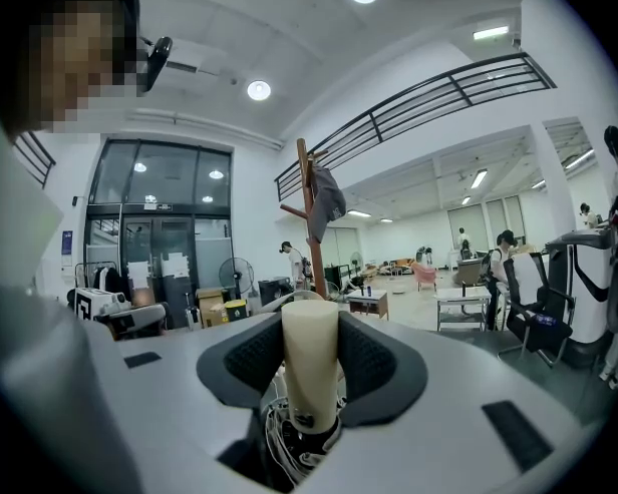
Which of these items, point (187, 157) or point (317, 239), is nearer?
point (317, 239)

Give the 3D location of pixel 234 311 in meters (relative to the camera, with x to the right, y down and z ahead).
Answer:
(-1.422, 1.228, 2.620)

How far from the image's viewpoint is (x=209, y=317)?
7.683 feet

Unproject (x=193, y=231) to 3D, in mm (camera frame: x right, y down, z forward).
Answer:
(-2652, -321, 2985)

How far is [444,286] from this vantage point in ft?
11.175

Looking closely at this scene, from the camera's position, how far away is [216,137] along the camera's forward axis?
3.065 meters

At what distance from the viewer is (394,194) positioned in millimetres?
3251

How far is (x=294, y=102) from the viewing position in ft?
9.221

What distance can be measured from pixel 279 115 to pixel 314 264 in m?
4.497

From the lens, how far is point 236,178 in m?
3.503

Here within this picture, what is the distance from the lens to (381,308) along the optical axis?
7.169 feet

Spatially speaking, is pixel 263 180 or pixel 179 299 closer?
pixel 179 299

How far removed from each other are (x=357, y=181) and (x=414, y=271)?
341.2 centimetres

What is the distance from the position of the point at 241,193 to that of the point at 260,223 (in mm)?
924

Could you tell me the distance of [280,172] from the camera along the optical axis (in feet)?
13.644

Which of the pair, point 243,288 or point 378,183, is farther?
point 243,288

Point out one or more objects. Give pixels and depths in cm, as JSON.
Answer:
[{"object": "coat rack", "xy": [317, 268], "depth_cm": 45.1}]

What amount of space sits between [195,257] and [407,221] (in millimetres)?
7375
